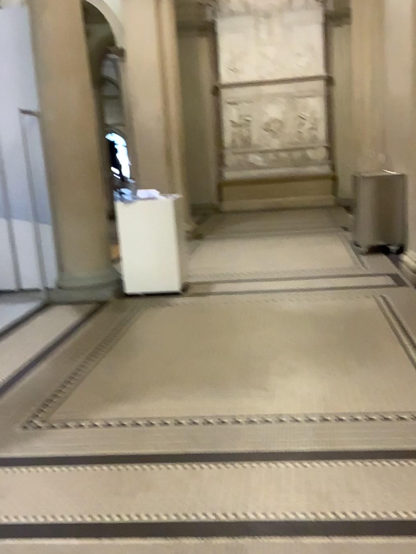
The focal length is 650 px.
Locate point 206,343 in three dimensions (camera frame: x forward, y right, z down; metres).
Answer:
(4.84, -0.01, 0.50)

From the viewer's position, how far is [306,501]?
265 centimetres

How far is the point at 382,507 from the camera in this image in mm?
2547

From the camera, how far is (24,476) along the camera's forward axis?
304 centimetres

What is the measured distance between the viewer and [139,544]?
96.0 inches

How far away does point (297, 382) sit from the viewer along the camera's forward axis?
400cm

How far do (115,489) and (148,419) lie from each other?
778 mm

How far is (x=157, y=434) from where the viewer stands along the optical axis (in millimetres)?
3426

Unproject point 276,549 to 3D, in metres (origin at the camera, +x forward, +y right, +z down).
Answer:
(2.30, 0.25, 0.99)

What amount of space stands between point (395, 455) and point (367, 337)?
1.81 metres

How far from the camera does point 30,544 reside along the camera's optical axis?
2.47 m

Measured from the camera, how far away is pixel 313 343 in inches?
184

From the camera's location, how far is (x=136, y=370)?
175 inches

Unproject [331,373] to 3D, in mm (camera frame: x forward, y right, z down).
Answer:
(4101, 791, 623)
